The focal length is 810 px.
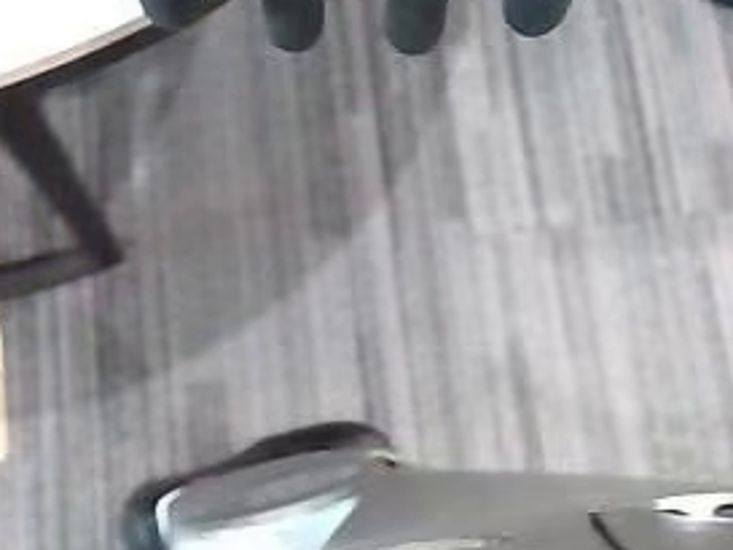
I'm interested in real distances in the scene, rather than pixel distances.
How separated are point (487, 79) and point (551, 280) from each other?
0.644 feet

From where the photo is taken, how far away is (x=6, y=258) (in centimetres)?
65.7

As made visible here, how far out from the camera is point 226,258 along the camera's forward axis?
26.90 inches

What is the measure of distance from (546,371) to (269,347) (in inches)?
9.60

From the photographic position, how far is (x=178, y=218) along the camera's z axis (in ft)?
2.24

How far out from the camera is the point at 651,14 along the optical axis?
78.4 centimetres

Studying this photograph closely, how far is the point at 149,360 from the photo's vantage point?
663mm

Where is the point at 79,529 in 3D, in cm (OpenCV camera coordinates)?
(-22.1, 19.6, 63.8)

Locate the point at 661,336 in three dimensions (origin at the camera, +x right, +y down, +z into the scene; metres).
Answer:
(0.270, 0.056, 0.741)

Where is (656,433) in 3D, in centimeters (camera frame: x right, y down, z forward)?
(25.9, 14.0, 72.7)

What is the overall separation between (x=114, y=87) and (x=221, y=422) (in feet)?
0.98

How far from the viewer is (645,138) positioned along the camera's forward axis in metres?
0.77

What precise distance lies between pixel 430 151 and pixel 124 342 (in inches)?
12.24

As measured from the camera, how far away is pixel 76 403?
0.65m

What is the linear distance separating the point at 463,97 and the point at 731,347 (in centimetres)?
33.9

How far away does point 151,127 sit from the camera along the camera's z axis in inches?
27.13

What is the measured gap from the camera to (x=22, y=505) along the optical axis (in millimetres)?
635

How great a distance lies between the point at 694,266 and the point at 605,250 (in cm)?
8.8
